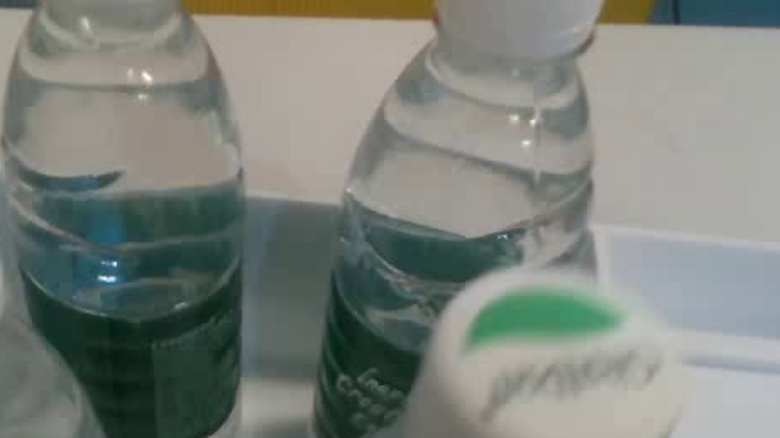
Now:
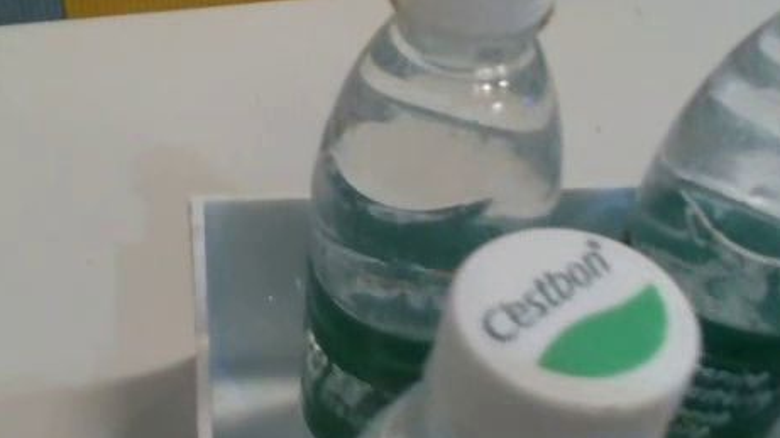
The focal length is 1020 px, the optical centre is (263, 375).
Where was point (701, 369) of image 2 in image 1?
[382, 384]
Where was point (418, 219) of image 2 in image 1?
[64, 184]
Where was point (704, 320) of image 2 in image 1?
[376, 333]
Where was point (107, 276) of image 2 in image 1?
out of view
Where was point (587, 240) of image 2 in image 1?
out of view
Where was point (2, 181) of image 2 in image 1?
out of view
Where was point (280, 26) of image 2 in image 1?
[209, 36]
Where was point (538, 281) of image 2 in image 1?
out of view
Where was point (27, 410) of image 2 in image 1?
out of view
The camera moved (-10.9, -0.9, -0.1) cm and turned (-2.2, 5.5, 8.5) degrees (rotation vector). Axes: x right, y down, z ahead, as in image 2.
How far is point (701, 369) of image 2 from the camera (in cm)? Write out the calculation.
Same point in image 1: (382, 384)
Lens distortion: small
Corrected for the turn = (382, 384) rotated by (2.2, -5.5, -8.5) degrees = (281, 335)
Shift in x = 281 − 701 = -420 px
Pixels from centre = 281 − 263 = 18 px
Depth = (focal length × move right − pixels from centre × move ahead) / shift = (1020 × (-10.9) − 18 × (-0.1)) / (-420) = (-11118 − (-1.8)) / (-420) = -11116.2 / (-420) = 26.5 cm
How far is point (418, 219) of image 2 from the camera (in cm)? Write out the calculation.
Same point in image 1: (64, 184)
Lens distortion: small
Corrected for the turn = (64, 184) rotated by (2.2, -5.5, -8.5) degrees = (-72, 178)
Shift in x = -72 − 418 = -490 px
Pixels from centre = -72 − 263 = -335 px
Depth = (focal length × move right − pixels from centre × move ahead) / shift = (1020 × (-10.9) − (-335) × (-0.1)) / (-490) = (-11118 − 33.5) / (-490) = -11151.5 / (-490) = 22.8 cm
